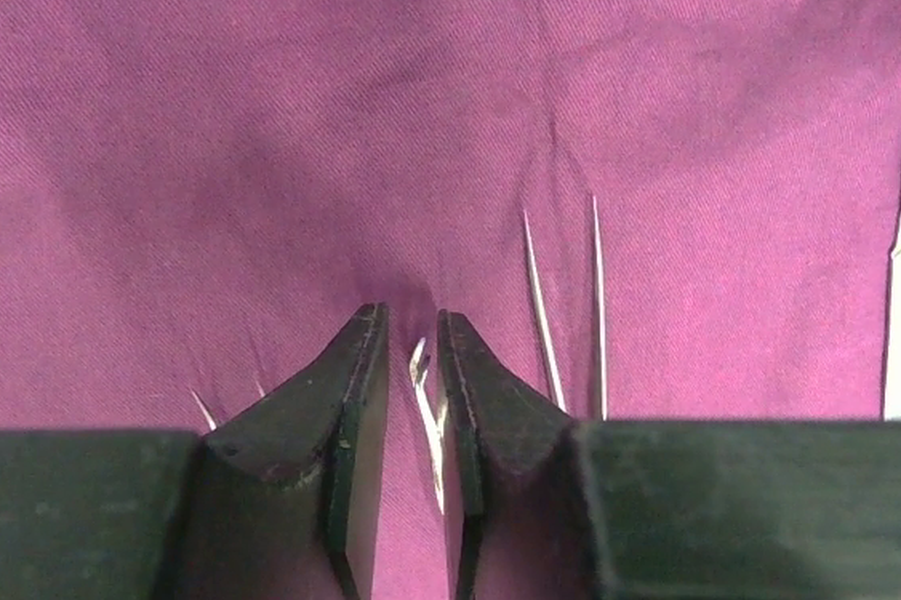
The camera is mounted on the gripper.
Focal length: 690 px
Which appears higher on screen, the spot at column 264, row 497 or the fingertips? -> the fingertips
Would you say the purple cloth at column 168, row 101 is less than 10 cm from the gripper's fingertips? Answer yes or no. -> yes
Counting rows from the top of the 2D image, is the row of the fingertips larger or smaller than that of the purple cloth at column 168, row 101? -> larger
